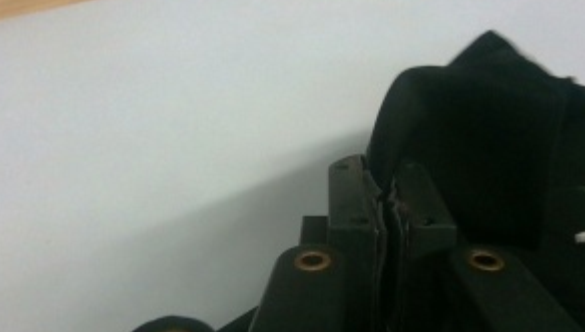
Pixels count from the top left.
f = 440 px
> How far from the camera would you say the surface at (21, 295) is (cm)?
about 18.6 centimetres
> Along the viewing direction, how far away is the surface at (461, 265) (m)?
about 0.070 metres
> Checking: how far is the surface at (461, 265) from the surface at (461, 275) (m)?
about 0.003 metres
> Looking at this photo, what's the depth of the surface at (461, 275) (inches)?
about 2.7 inches
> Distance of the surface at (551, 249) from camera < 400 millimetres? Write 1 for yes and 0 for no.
1
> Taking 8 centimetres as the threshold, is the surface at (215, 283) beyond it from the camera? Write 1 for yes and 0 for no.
1
